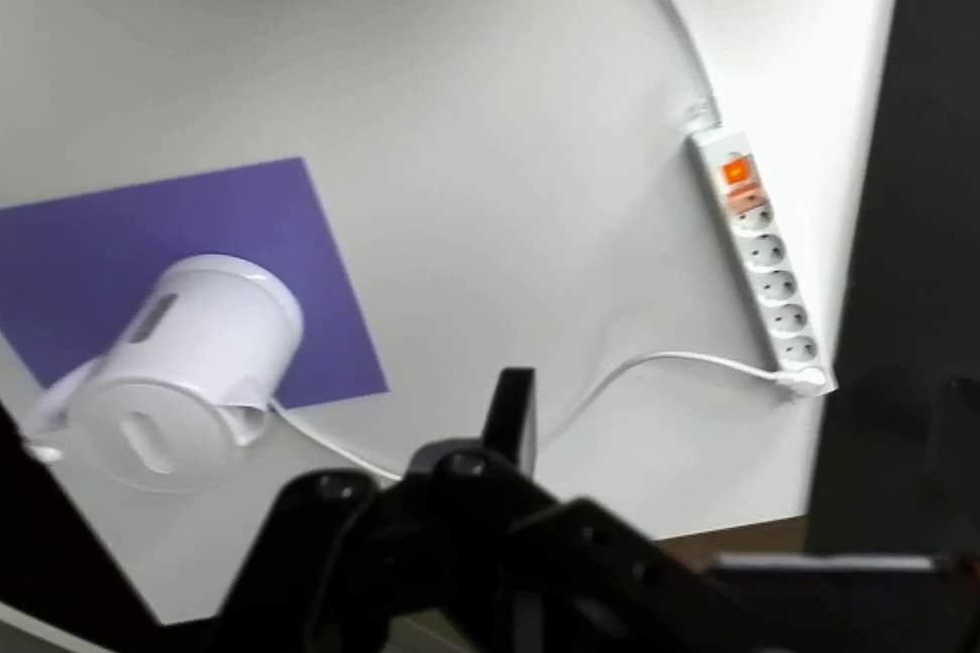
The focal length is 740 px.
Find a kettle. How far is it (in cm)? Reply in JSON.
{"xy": [203, 345], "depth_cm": 58.0}
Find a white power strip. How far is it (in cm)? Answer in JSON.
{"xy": [770, 279], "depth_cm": 73.5}
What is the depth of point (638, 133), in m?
0.672
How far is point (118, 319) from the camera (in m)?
0.699
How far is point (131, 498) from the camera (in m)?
0.811
